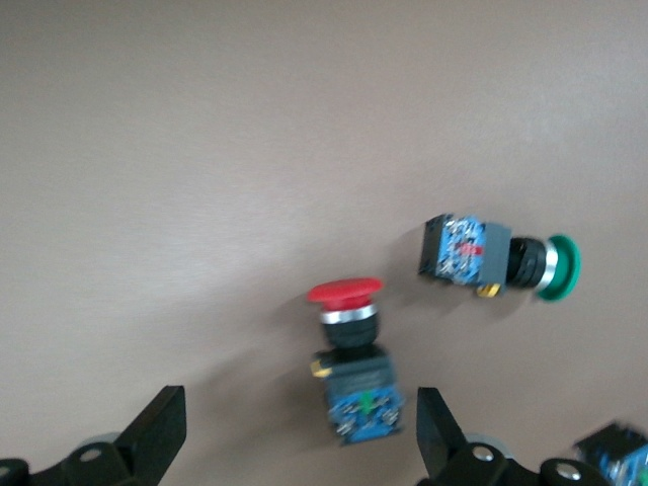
Q: Would the NumPy slice img[:, :img.shape[1] // 2] include the green button at (501, 257)?
a) no b) yes
A: a
Q: Should I tell a person facing the camera to turn to their left from the red button at (353, 358) to find the green button at (501, 257)?
a) yes b) no
A: a
Q: If a gradient fades the image to black at its top edge, which of the red button at (353, 358) or the green button at (501, 257) would be dimmed more?
a) the green button b) the red button
A: a
Q: Sweeping upward from the bottom border of the picture, would the green button at (501, 257) be reached after the red button at (353, 358)?
a) yes b) no
A: a
